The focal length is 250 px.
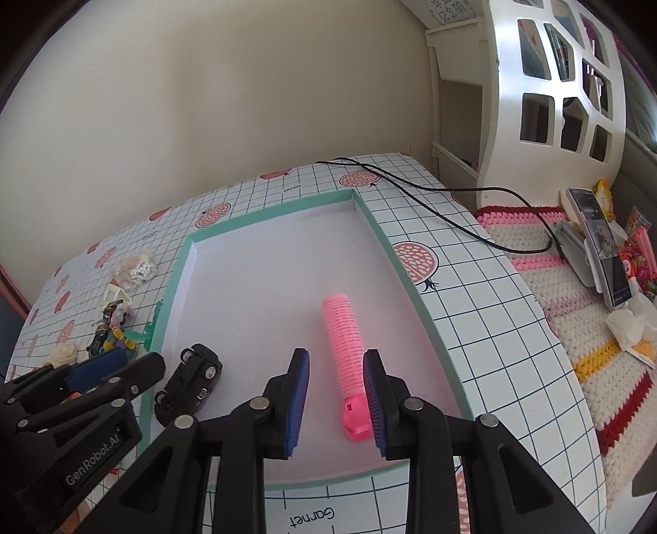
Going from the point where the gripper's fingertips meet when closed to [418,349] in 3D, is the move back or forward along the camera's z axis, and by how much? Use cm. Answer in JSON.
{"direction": "forward", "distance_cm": 5.0}

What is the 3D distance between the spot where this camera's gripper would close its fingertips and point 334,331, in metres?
0.05

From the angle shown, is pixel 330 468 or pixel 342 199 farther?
pixel 342 199

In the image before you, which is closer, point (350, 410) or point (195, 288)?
point (350, 410)

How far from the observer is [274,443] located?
66 millimetres

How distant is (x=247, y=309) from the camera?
23.0 centimetres

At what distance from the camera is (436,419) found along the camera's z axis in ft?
0.22

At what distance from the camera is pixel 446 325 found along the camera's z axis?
191 mm

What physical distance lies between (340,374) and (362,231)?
7.00 inches

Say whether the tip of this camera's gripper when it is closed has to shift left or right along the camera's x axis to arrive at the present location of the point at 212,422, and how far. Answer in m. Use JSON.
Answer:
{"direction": "left", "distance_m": 0.043}

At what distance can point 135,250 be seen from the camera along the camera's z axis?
0.38 metres

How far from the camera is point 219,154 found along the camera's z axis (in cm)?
46.2

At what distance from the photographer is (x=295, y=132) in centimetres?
45.5

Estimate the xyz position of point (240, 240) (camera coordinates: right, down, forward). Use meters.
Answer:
(-0.121, -0.065, 0.310)

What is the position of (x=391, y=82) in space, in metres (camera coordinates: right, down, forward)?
(0.120, -0.430, 0.382)

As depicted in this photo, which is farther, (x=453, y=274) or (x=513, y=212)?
(x=513, y=212)

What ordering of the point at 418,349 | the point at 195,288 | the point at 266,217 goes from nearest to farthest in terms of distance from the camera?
1. the point at 418,349
2. the point at 195,288
3. the point at 266,217

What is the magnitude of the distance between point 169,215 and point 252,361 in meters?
0.43

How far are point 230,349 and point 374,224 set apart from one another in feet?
0.60

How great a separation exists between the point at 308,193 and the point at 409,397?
0.35m

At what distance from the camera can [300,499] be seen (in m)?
0.12

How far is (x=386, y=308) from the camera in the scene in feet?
0.68

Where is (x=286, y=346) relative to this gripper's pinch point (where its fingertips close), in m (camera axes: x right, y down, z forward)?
(-0.039, 0.009, 0.069)

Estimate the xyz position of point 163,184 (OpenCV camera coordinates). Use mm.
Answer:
(-417, -259, 479)

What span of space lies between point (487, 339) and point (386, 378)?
13.2 cm

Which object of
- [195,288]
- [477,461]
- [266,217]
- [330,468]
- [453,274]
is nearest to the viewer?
[477,461]
